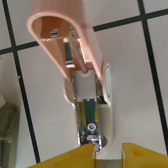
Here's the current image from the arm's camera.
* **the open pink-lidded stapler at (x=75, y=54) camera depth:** 10.3 cm
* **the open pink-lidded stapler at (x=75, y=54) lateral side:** Left
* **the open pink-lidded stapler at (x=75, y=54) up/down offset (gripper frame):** Up by 3.9 cm
